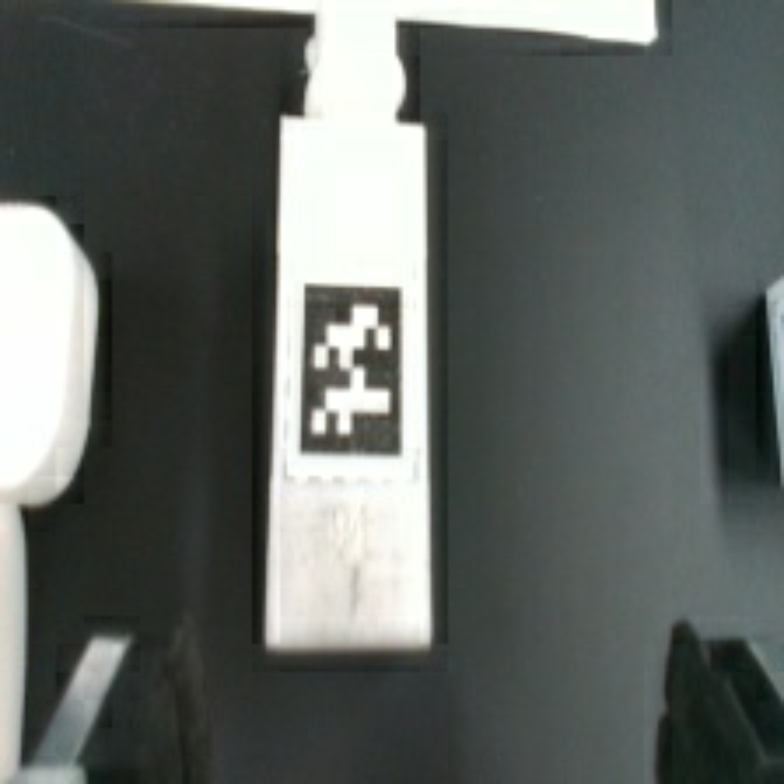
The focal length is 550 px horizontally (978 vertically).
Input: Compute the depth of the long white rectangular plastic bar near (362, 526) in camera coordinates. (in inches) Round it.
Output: 4 inches
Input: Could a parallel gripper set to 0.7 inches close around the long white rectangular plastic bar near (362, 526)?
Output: nope
